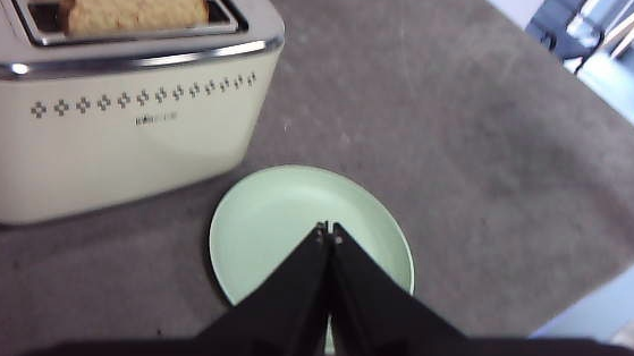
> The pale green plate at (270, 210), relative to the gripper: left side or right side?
I'd say left.
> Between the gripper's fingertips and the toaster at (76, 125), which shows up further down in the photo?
In the photo, the gripper's fingertips appear further down.
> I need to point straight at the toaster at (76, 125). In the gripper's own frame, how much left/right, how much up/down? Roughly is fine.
To center the toaster at (76, 125) on the tool axis, the gripper moves 18 cm to the left and 5 cm down.
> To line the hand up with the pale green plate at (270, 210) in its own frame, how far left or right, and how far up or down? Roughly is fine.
Shift 6 cm to the left and 18 cm down.
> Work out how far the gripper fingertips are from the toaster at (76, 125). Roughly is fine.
29 cm.
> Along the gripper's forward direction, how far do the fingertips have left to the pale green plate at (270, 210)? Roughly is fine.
Roughly 35 cm ahead of the tips.
